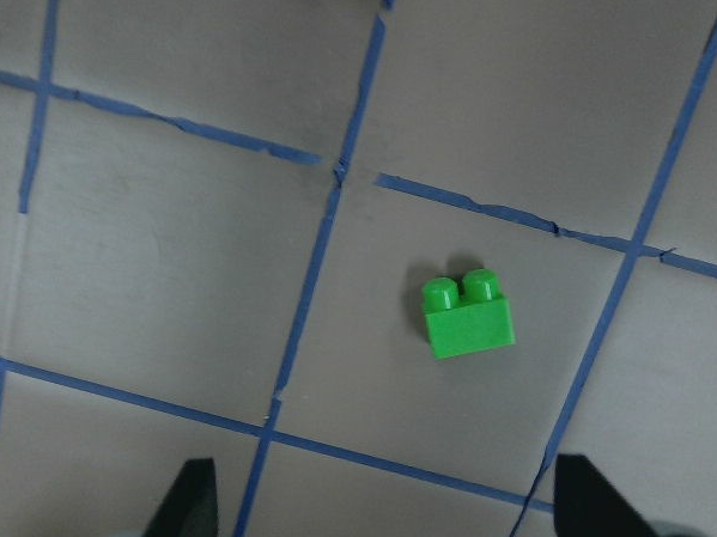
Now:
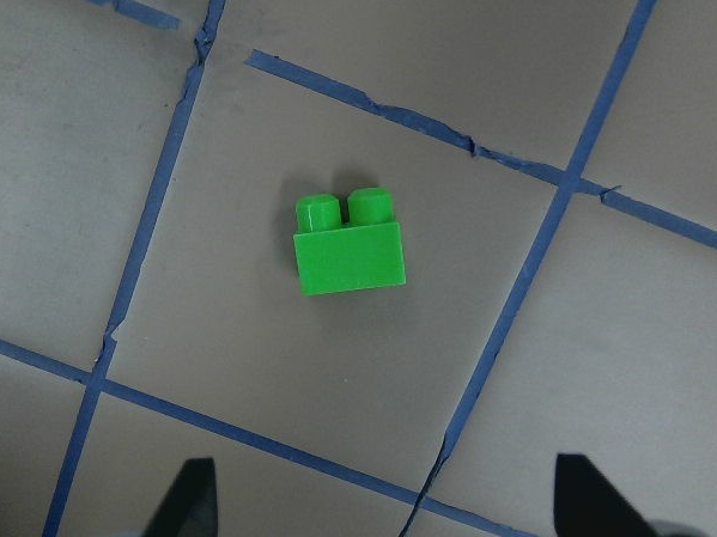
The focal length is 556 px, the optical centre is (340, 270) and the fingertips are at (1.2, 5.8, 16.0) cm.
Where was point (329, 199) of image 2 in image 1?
[450, 283]
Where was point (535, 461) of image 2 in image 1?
[616, 464]
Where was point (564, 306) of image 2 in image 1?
[634, 343]
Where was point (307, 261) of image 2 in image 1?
[437, 333]
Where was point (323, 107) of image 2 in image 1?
[436, 210]
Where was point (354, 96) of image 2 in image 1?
[461, 200]
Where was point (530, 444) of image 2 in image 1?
[611, 452]
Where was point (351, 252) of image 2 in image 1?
[471, 324]
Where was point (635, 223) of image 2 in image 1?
[688, 274]
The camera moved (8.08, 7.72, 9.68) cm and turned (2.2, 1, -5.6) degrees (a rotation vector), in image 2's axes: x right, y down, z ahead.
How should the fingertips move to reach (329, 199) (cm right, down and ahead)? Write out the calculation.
Match in image 1: (450, 283)
Lens distortion: small
Without the rotation = (450, 283) rotated by (-2.2, -1, 5.6) degrees = (437, 314)
Parallax in y = 314 − 199 = 115 px
Pixels from centre = 314 − 270 = 44 px
Depth = (focal length × move down − pixels from centre × move ahead) ÷ parallax = (556 × 7.72 − 44 × 9.68) ÷ 115 = (4292.32 − 425.92) ÷ 115 = 3866.4 ÷ 115 = 33.6 cm
Right of the camera = (x − centre x) × depth ÷ focal length = (329 − 340) × 33.6 ÷ 556 = -0.7 cm
Down from the camera = (y − centre y) × depth ÷ focal length = (199 − 270) × 33.6 ÷ 556 = -4.3 cm
Offset = (right, down, depth) − fingertips = (-0.7, -4.3, 33.6) − (1.2, 5.8, 16.0) = (-1.9, -10.1, 17.6) cm
Is that point where the fingertips would close? no
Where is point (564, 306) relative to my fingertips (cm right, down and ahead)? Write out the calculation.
Match in image 1: (634, 343)
Lens distortion: small
Without the rotation = (634, 343) rotated by (-2.2, -1, 5.6) degrees = (614, 392)
Parallax in y = 392 − 306 = 86 px
Pixels from centre = 392 − 270 = 122 px
Depth = (focal length × move down − pixels from centre × move ahead) ÷ parallax = (556 × 7.72 − 122 × 9.68) ÷ 86 = (4292.32 − 1180.96) ÷ 86 = 3111.36 ÷ 86 = 36.2 cm
Right of the camera = (x − centre x) × depth ÷ focal length = (564 − 340) × 36.2 ÷ 556 = 14.6 cm
Down from the camera = (y − centre y) × depth ÷ focal length = (306 − 270) × 36.2 ÷ 556 = 2.3 cm
Offset = (right, down, depth) − fingertips = (14.6, 2.3, 36.2) − (1.2, 5.8, 16.0) = (13.4, -3.5, 20.2) cm
Is that point where the fingertips would close? no
